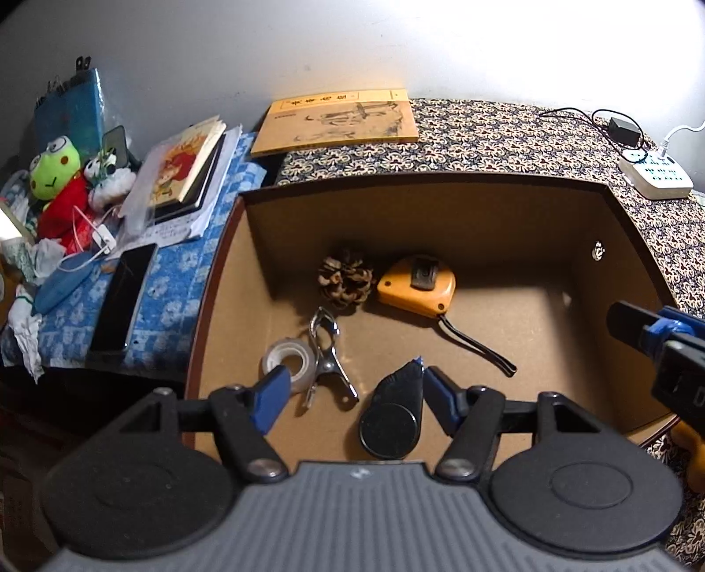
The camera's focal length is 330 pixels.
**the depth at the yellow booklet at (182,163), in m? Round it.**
Approx. 0.44 m.

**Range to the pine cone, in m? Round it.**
Approx. 0.27 m.

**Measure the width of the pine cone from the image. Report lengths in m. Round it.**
Approx. 0.05 m.

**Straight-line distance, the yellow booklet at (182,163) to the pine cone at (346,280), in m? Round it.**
Approx. 0.37 m.

